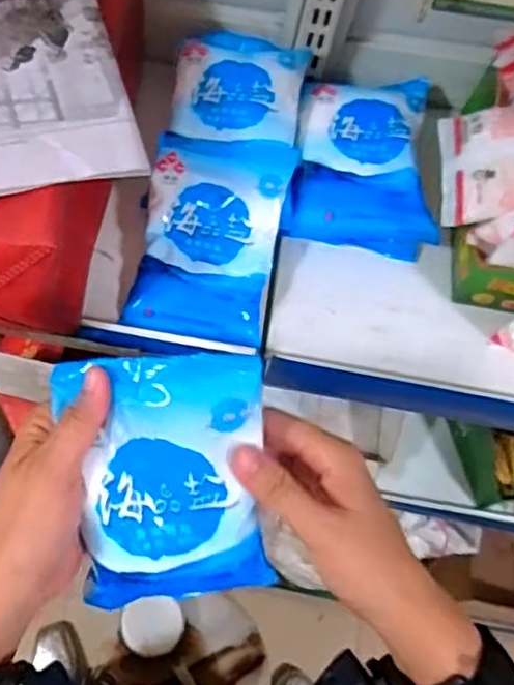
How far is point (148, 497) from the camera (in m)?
0.347
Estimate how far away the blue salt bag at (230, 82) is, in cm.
58.2
